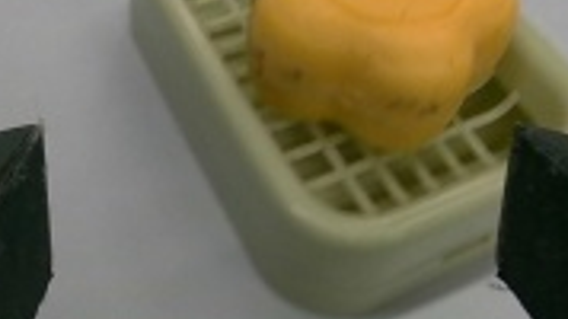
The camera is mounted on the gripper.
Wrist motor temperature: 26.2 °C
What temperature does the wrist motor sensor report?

The wrist motor sensor reports 26.2 °C.

Could you tell me how far apart the spot at pixel x=119, y=132 and the soap dish at x=355, y=228 really are?

Around 7.7 cm, point to point.

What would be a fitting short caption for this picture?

Orange soap-like piece in a pale dish

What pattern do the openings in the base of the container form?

They form a grid of small openings separated by thin crossing bars.

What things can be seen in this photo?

An orange lumpy object, a pale green slotted tray, a light grey surface and two dark gripper fingers are in view.

